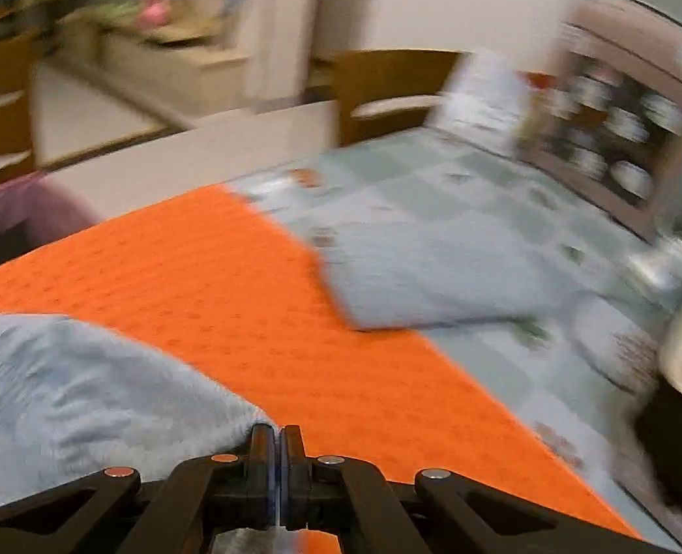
Input: Who's closer to the camera, the surface at [188, 26] or the surface at [552, 163]?
Output: the surface at [552, 163]
Input: Who's closer to the camera, the surface at [229, 295] or the surface at [14, 469]?
Output: the surface at [14, 469]
Input: Who's closer to the camera, the surface at [415, 451] or the surface at [276, 471]?
Output: the surface at [276, 471]
Input: Give the depth of the surface at [415, 457] relative to the camera.
Output: 316 millimetres
Input: how far is it the surface at [552, 163] to the surface at [276, 471]
Output: 805 millimetres
Input: Between the surface at [415, 451] and the surface at [188, 26], what's the distance?
Output: 3030 millimetres
Input: From the surface at [229, 295], how far is the surface at [415, 457]?
Output: 201 millimetres
